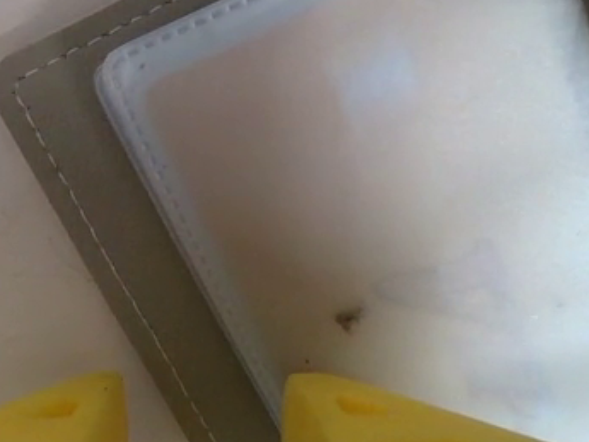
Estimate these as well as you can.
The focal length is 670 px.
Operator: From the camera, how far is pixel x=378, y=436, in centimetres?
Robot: About 7.5 cm from the camera.
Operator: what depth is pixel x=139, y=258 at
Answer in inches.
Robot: 3.5 in from the camera.
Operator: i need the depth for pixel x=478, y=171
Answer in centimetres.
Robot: About 9.0 cm from the camera.
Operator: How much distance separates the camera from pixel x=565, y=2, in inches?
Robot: Depth: 3.5 in.
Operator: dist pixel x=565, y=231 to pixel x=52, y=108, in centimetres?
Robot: Around 7.0 cm.
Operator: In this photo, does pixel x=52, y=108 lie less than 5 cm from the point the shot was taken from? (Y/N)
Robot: N
